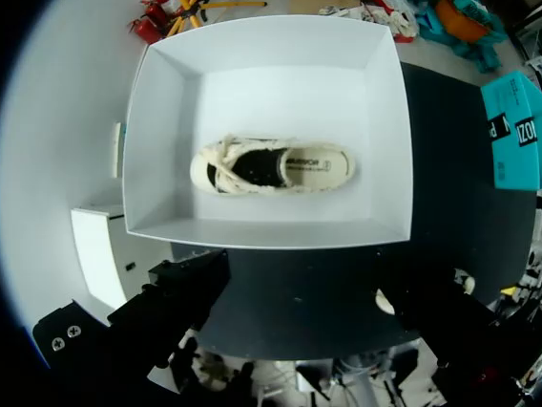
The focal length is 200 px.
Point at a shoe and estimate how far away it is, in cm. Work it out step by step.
Pixel: (234, 165)
Edges: (270, 194), (274, 140)
Apparent size = √((274 - 270)² + (194 - 140)²) = 54 px
Physical size ≈ 7.1 cm
Depth = focal length × physical size / apparent size = 200 × 7.1 / 54 = 26.3 cm
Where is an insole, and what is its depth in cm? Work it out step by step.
Pixel: (319, 168)
Edges: (317, 148), (317, 189)
Apparent size = 189 - 148 = 41 px
Physical size ≈ 6.5 cm
Depth = focal length × physical size / apparent size = 200 × 6.5 / 41 = 31.7 cm
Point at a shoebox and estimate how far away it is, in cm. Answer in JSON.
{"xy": [211, 82], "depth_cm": 34.0}
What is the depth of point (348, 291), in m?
0.347
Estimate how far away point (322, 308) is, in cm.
34.7
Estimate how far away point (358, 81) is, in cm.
34.5
